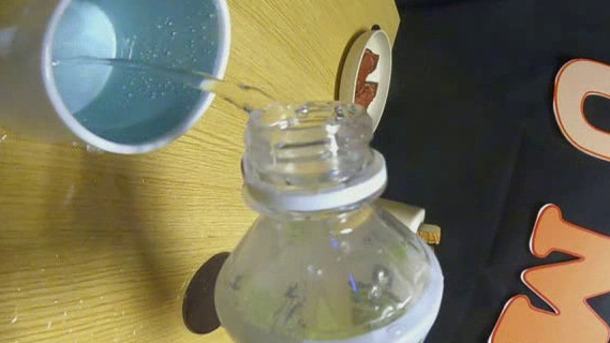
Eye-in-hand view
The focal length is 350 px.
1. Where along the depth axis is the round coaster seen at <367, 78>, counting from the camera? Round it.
59 cm
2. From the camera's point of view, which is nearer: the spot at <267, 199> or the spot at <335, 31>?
The spot at <267, 199>
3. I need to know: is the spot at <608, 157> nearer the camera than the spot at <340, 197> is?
No
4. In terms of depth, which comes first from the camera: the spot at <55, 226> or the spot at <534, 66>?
The spot at <55, 226>
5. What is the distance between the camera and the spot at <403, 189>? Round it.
68 cm
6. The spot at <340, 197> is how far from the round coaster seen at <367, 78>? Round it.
56 cm
